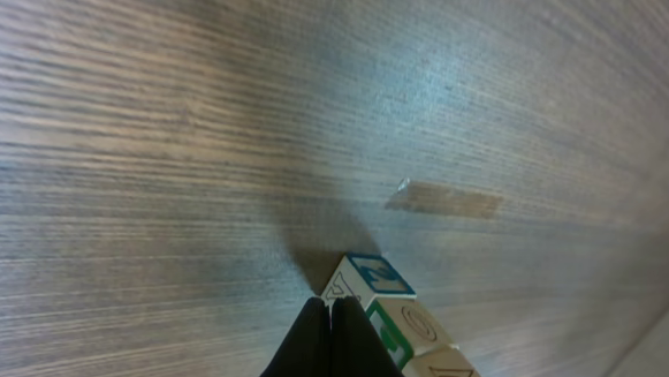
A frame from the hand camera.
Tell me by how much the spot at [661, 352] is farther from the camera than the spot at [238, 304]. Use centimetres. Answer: 50.6 cm.
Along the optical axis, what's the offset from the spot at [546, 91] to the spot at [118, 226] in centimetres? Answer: -6.9 cm.
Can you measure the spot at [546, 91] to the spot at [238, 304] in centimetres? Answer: 18.8 cm.
